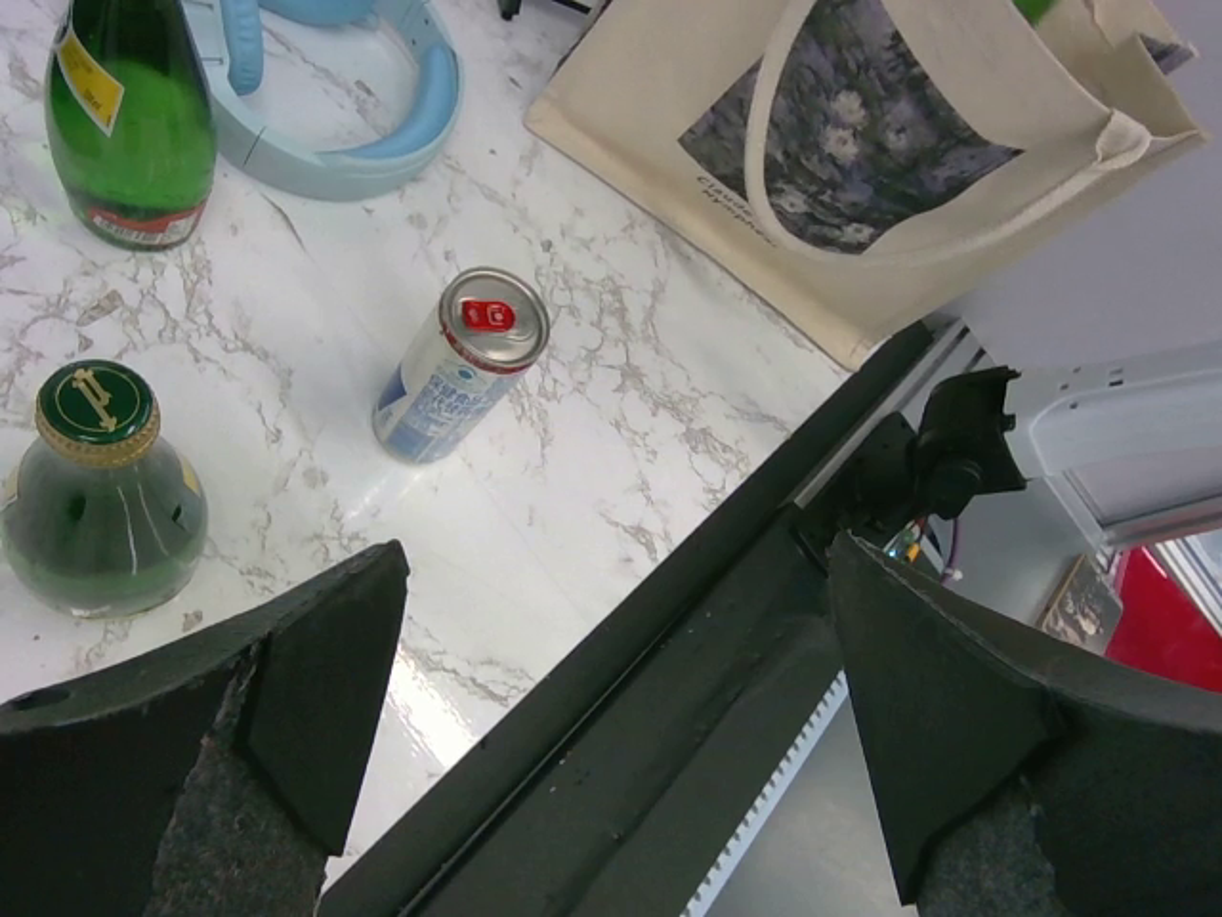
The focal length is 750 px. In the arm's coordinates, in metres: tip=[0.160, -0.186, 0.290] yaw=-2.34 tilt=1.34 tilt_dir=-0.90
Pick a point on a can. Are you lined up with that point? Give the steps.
Can: pixel (485, 335)
Spot straight below the gripper: (339, 701)
Error right in the image ≈ 0.016 m
Error up in the image ≈ 0.144 m
Image right, in the arm's axes = (cos(yaw), sin(yaw)) = (cos(-2.34), sin(-2.34)) = (-0.696, -0.718)
Image up, in the arm's axes = (-sin(yaw), cos(yaw)) = (0.718, -0.696)
Move = error right × image right + error up × image up = 0.016 × (-0.696, -0.718) + 0.144 × (0.718, -0.696) = (0.092, -0.112) m
New position = tip + move = (0.160, -0.186) + (0.092, -0.112) = (0.252, -0.298) m
Length of the move = √(0.092² + (-0.112)²) = 0.145 m
Lined up (within 0.02 m)? 0.145 ≥ 0.02, so no
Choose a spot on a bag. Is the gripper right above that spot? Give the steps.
Bag: pixel (863, 153)
Spot straight below the gripper: (339, 701)
Error right in the image ≈ 0.239 m
Error up in the image ≈ 0.330 m
Image right, in the arm's axes = (cos(yaw), sin(yaw)) = (cos(-2.34), sin(-2.34)) = (-0.696, -0.718)
Image up, in the arm's axes = (-sin(yaw), cos(yaw)) = (0.718, -0.696)
Move = error right × image right + error up × image up = 0.239 × (-0.696, -0.718) + 0.330 × (0.718, -0.696) = (0.071, -0.401) m
New position = tip + move = (0.160, -0.186) + (0.071, -0.401) = (0.231, -0.587) m
Length of the move = √(0.071² + (-0.401)²) = 0.407 m
Lined up (within 0.02 m)? 0.407 ≥ 0.02, so no
